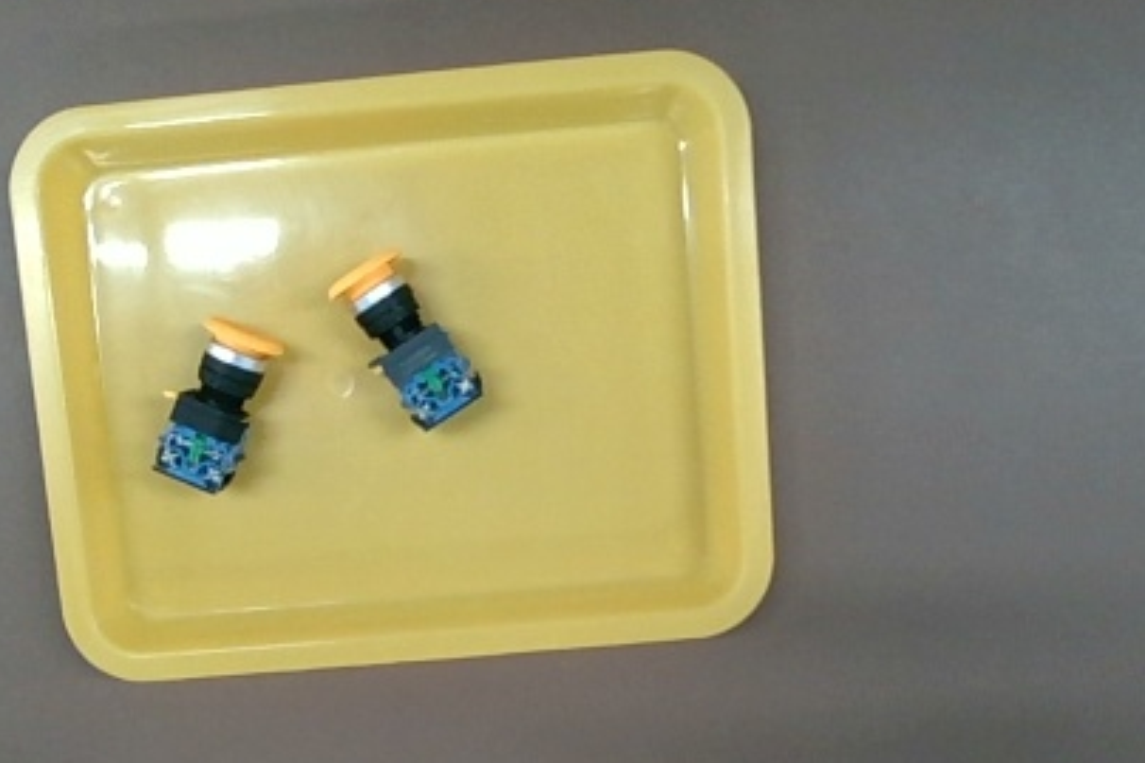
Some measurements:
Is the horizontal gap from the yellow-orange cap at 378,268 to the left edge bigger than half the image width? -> No.
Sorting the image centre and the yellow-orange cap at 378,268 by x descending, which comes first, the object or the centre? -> The centre.
